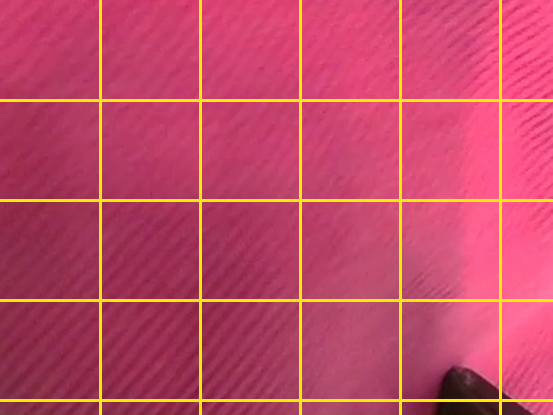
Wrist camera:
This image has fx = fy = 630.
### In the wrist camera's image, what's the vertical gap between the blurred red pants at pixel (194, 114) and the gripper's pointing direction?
up: 1.8 in

